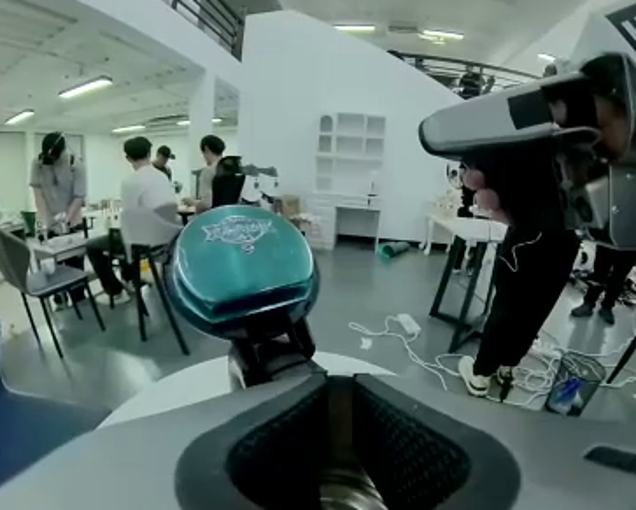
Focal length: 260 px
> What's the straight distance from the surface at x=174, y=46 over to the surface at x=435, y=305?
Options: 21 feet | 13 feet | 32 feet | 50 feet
13 feet
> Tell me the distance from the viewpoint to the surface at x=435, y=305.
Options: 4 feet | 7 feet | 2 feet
7 feet
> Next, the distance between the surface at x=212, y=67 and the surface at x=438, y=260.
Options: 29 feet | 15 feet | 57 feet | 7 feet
15 feet
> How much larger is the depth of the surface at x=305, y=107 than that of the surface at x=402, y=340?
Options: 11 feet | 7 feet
7 feet
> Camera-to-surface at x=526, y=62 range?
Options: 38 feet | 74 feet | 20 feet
20 feet
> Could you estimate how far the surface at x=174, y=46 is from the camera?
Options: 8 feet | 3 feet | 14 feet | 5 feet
8 feet
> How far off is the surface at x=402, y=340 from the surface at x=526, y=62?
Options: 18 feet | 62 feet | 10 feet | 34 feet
34 feet
